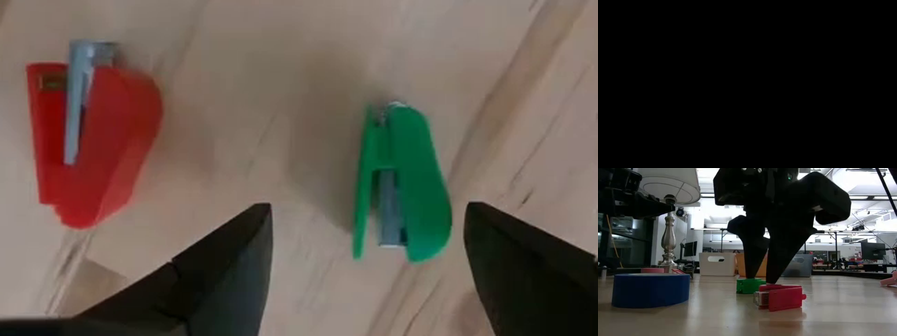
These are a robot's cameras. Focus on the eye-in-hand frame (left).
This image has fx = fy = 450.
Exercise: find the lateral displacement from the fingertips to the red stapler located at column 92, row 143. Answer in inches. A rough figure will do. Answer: Left 3 in
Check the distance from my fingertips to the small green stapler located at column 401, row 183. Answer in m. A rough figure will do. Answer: Roughly 0.01 m
